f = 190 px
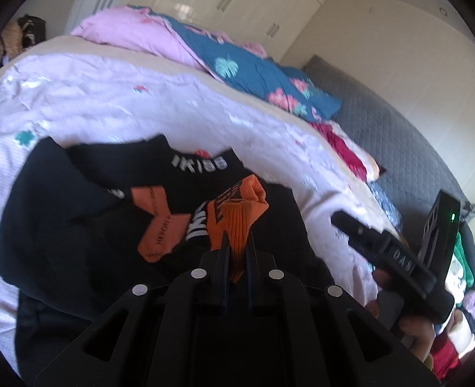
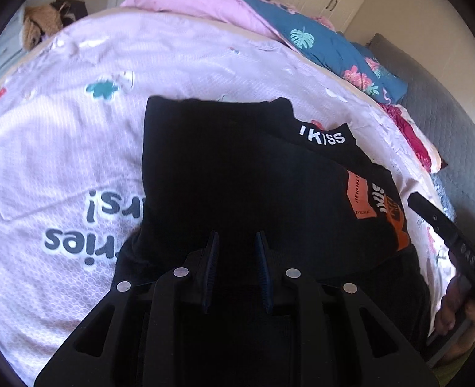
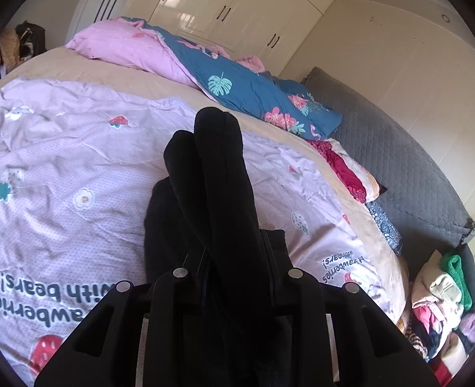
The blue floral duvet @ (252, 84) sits 31.3 inches from the camera.
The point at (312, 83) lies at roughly 64.6 inches from the camera.
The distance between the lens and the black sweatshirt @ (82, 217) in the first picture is 5.5 inches.
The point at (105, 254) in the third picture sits 7.3 inches from the camera.
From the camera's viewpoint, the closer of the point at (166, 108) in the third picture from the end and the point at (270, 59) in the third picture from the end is the point at (166, 108) in the third picture from the end.
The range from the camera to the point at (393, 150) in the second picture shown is 16.5 inches.
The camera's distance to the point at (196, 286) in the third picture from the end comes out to 2.7 inches.
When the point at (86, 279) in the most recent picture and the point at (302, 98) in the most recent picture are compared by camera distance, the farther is the point at (302, 98) in the most recent picture.
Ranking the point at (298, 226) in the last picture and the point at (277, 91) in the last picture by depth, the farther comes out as the point at (277, 91) in the last picture.
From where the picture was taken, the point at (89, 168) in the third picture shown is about 9.2 inches away.
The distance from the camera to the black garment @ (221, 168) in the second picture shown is 5.7 inches.
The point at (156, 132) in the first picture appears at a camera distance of 11.4 inches.
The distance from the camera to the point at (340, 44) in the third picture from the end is 58.4 inches.
